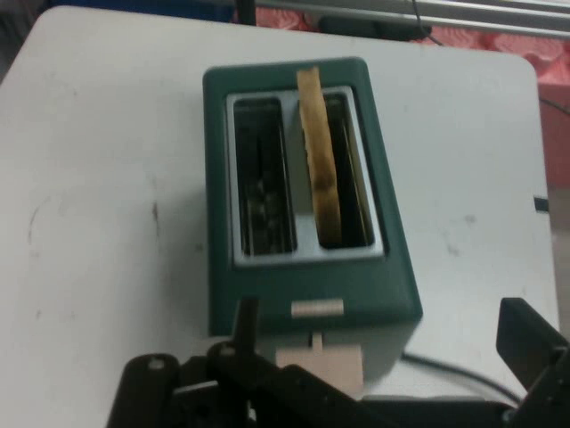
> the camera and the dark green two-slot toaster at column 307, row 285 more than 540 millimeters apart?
No
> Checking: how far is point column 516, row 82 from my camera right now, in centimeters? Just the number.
62.9
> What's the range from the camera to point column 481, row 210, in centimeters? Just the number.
53.9
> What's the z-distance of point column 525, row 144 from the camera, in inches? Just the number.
22.9
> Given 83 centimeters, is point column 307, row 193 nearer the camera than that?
Yes
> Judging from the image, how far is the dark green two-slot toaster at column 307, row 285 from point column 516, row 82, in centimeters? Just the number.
44.4
